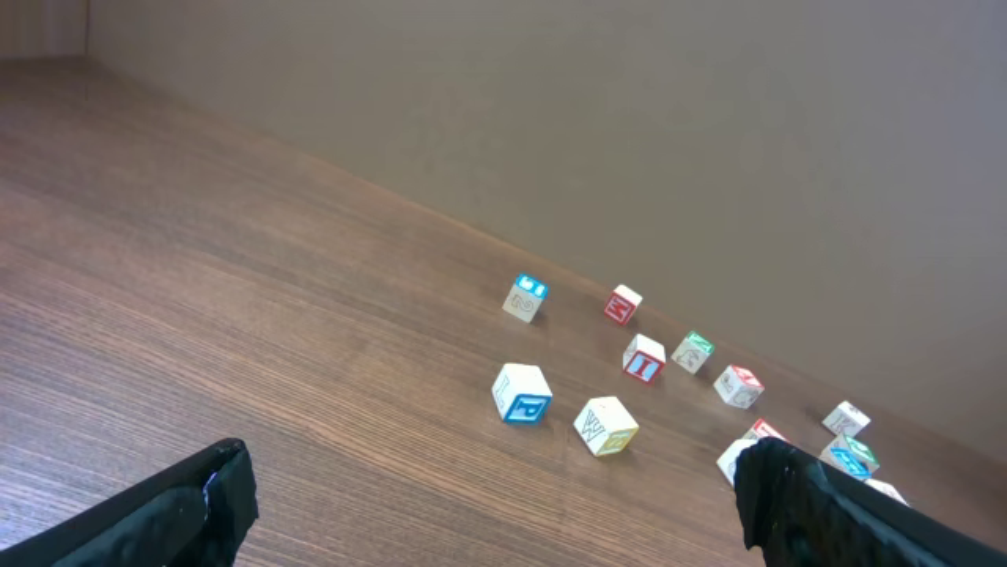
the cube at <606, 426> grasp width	3.9 cm
